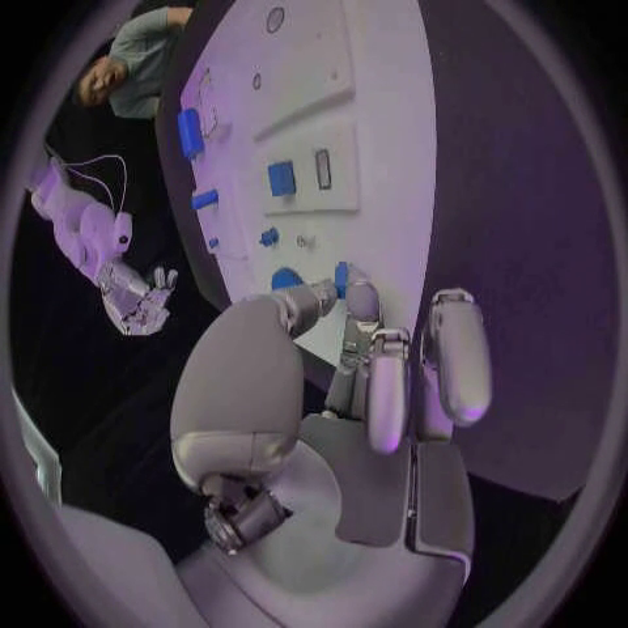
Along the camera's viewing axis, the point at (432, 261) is 12 centimeters out.
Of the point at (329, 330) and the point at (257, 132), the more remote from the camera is the point at (329, 330).
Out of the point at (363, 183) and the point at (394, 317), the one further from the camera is the point at (394, 317).
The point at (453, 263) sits 11 centimeters from the camera.
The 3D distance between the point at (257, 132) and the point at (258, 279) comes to 18 centimeters.
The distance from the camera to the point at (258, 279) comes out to 28 centimeters.
